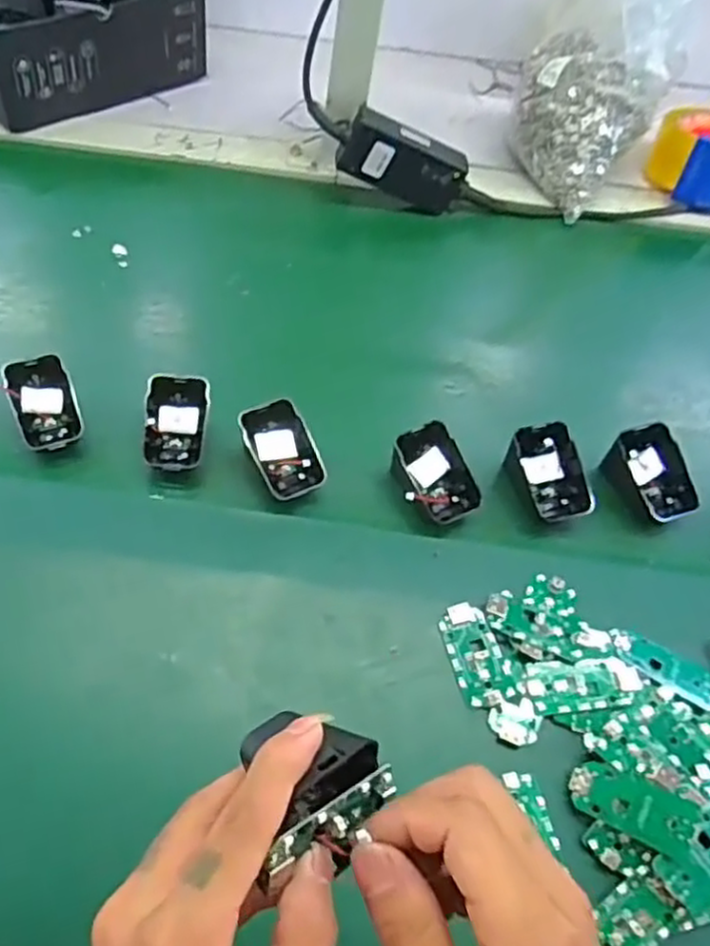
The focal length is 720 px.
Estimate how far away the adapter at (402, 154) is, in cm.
66.0
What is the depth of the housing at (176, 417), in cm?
51.1
